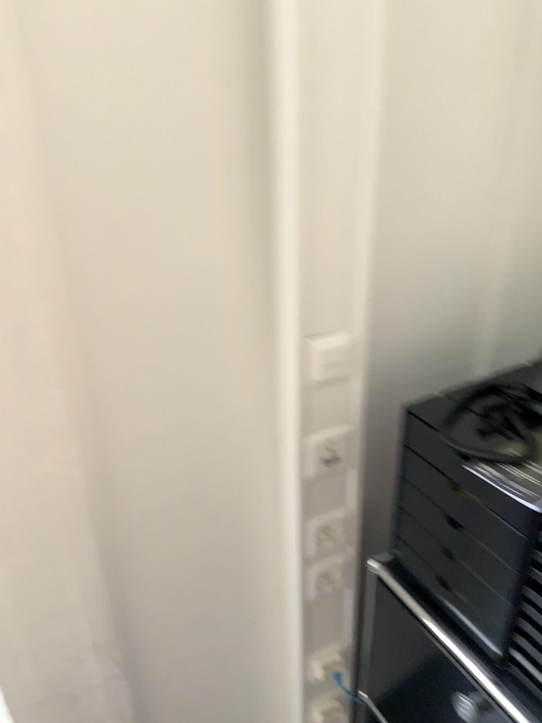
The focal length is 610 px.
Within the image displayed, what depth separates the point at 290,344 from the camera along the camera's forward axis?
943 mm

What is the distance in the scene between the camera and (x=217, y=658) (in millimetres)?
1200

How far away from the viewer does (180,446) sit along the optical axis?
96 cm

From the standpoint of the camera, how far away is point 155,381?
90 cm

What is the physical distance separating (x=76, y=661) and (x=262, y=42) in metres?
1.00

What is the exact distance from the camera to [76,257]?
2.55 ft

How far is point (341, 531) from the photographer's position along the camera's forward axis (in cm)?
110

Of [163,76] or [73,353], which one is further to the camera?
[73,353]

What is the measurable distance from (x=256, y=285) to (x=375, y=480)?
475 millimetres

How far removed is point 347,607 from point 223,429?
47 centimetres

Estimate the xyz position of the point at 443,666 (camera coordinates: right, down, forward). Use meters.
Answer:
(0.26, 0.47, 0.91)

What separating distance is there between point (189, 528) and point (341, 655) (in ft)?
1.46

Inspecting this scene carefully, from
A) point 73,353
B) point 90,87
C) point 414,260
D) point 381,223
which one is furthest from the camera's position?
point 414,260

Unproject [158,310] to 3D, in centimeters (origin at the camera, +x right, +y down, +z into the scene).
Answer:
(-16, -6, 86)

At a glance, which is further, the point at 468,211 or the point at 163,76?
the point at 468,211

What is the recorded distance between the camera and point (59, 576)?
3.09 ft

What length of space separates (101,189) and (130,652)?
83cm

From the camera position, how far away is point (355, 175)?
81 cm

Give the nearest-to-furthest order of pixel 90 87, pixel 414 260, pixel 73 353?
pixel 90 87
pixel 73 353
pixel 414 260

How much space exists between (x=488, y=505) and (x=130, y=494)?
0.54m

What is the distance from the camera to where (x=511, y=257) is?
3.50 ft

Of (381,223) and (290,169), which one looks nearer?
(290,169)

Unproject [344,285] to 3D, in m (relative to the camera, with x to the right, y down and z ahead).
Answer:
(0.11, -0.10, 0.88)
